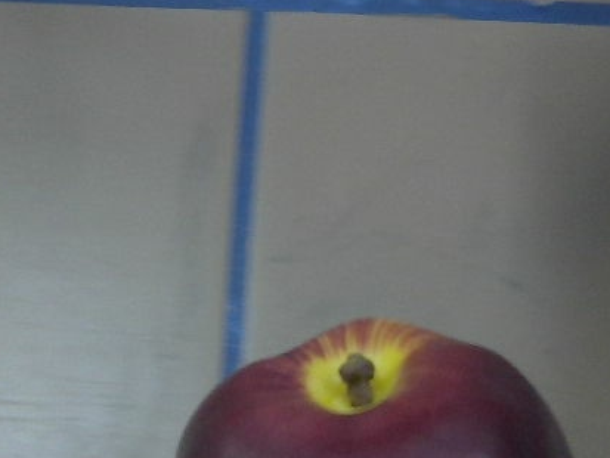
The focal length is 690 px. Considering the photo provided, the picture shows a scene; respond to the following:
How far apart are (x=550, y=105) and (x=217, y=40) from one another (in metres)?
0.15

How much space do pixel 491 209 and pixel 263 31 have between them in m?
0.13

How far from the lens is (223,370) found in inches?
13.06

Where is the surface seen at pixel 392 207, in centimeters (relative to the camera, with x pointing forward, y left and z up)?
(32.1, -4.1, 1.0)

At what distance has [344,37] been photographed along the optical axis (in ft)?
1.04

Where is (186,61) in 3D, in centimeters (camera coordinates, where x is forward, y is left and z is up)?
(32.3, 5.5, 7.7)

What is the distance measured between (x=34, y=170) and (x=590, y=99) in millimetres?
260

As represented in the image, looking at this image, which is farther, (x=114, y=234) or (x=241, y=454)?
(x=114, y=234)

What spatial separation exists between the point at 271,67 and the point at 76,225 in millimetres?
119

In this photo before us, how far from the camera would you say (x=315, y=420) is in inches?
4.82

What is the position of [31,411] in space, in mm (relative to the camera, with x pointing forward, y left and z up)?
(339, 135, -90)

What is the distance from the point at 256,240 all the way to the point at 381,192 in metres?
0.06

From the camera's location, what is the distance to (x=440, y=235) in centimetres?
32.1

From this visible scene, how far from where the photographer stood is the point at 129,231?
330 mm

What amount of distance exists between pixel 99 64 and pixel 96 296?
0.11 m

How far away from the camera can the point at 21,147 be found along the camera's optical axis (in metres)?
0.33

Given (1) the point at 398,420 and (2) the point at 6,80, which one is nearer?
(1) the point at 398,420

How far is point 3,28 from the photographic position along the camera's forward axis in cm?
32.8

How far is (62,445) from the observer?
0.34 meters

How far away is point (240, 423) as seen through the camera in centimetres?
12.5
